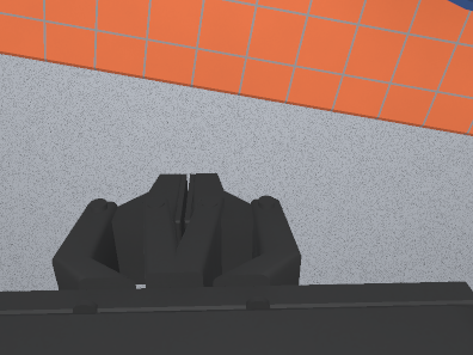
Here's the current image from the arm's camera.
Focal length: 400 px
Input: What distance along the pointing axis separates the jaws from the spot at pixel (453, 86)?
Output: roughly 8.0 cm
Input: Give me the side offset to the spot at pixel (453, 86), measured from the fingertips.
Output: 12.6 cm right
